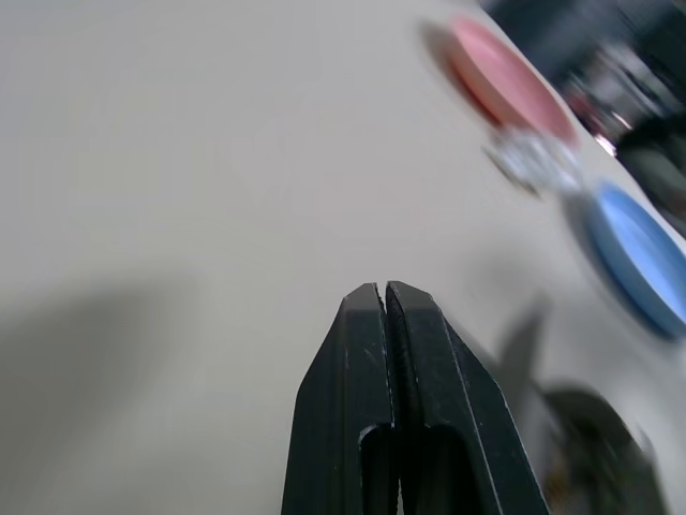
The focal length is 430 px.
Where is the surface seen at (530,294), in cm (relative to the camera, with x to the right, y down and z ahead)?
(12.1, 2.3, 27.1)

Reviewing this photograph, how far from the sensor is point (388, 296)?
3.36 inches

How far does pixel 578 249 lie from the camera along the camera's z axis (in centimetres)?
37.0

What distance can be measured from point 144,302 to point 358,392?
0.291ft

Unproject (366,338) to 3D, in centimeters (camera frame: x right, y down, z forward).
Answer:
(0.4, 1.3, 7.1)

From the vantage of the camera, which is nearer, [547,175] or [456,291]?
[456,291]

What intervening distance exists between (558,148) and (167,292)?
1.182 ft

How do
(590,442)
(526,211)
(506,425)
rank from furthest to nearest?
(526,211)
(590,442)
(506,425)

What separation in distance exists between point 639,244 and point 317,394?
0.529m

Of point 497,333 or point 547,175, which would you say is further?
point 547,175

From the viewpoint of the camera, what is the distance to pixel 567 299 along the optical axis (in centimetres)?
30.4

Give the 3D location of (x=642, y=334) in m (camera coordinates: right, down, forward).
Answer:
(0.254, 0.063, 0.351)

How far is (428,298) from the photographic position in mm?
82

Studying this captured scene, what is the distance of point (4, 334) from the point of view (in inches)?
4.02

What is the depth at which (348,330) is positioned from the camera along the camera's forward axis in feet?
0.240

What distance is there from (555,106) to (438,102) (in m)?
0.234

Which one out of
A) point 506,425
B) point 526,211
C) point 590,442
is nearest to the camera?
point 506,425

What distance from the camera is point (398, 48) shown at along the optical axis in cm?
37.1

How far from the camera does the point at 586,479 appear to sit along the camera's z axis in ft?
0.661

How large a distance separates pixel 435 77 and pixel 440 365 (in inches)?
14.80

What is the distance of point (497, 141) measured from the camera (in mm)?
379

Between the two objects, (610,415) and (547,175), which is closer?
(610,415)

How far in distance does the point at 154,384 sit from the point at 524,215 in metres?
0.309
